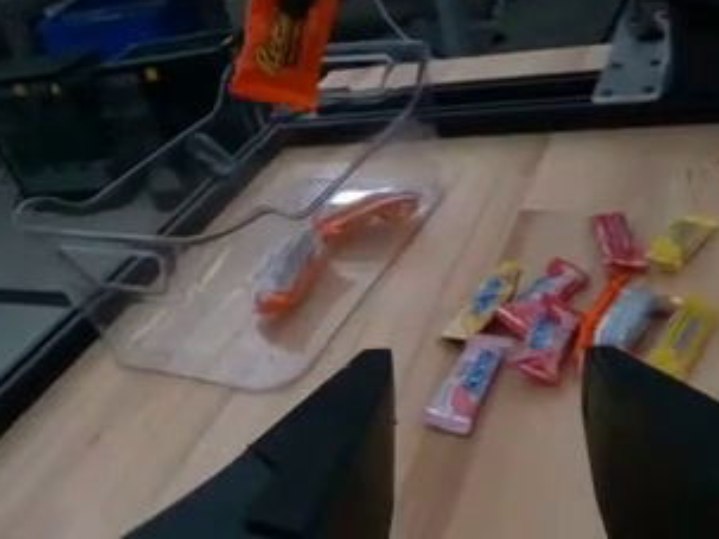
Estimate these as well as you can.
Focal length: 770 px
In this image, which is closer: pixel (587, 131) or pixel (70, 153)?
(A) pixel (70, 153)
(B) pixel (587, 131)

(B)

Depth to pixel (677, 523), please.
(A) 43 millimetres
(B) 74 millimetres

(B)

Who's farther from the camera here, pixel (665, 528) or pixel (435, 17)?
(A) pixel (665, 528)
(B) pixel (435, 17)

(B)

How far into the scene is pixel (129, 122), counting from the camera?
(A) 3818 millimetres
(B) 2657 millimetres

(B)

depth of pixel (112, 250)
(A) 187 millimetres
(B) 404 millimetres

(B)

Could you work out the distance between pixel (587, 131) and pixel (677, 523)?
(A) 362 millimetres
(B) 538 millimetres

(B)

